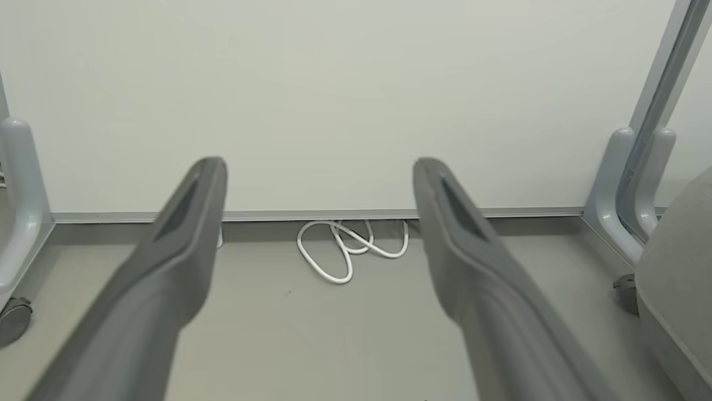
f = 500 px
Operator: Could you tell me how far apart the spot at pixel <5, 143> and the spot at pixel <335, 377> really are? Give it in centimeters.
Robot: Approximately 55.6 centimeters.
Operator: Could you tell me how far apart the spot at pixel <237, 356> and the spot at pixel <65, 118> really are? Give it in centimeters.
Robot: Approximately 40.8 centimeters.
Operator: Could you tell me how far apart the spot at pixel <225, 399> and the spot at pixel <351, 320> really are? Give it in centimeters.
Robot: Approximately 20.7 centimeters.
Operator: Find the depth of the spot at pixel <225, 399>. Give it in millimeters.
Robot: About 630 millimeters.
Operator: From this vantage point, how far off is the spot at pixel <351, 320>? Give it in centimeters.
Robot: Estimated at 75.1 centimeters.
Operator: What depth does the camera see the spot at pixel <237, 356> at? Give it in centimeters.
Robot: The camera is 68.3 centimeters from the spot at pixel <237, 356>.
